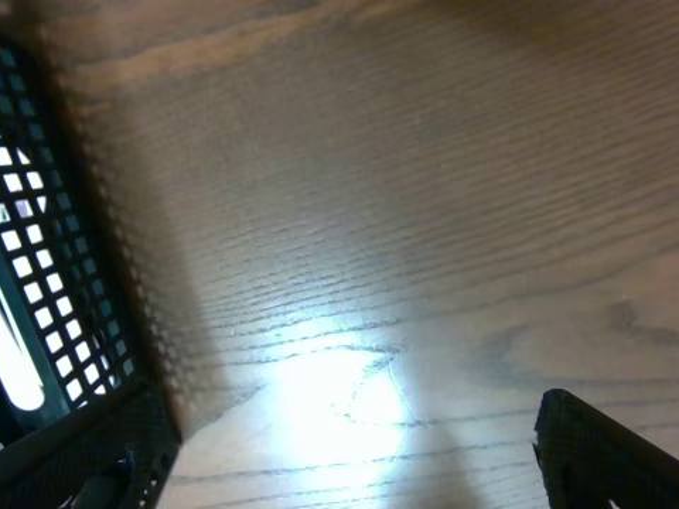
<question>What distance is the spot at (303, 197) from the camera at? I need it in inches. A rough figure will do.</question>
<answer>10 inches.</answer>
<question>What distance is the spot at (560, 359) from the camera at? I need it in inches. A rough figure will do.</question>
<answer>10 inches.</answer>
<question>What distance is the spot at (647, 24) from the camera at? I need it in inches. A rough figure will do.</question>
<answer>8 inches.</answer>
<question>What distance is the spot at (403, 426) from the camera at? I need it in inches. A rough figure will do.</question>
<answer>11 inches.</answer>
<question>What distance is the spot at (160, 47) from the camera at? I need it in inches. A rough figure will do.</question>
<answer>9 inches.</answer>
<question>What distance is the spot at (357, 406) from the camera at? I need it in inches. A rough figure will do.</question>
<answer>11 inches.</answer>
<question>What's the distance to the spot at (369, 72) from the camera position? I need it in inches. A rough figure will do.</question>
<answer>9 inches.</answer>
